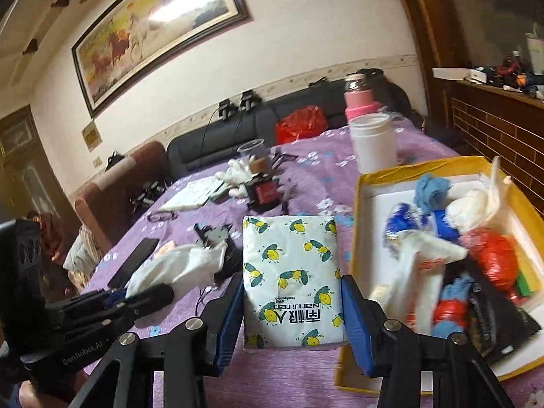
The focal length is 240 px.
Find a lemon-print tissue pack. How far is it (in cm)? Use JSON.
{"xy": [290, 254], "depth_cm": 11.8}
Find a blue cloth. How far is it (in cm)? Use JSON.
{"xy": [430, 191], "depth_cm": 26.2}
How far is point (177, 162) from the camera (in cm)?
168.1
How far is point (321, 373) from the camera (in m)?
0.177
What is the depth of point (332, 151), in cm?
59.2
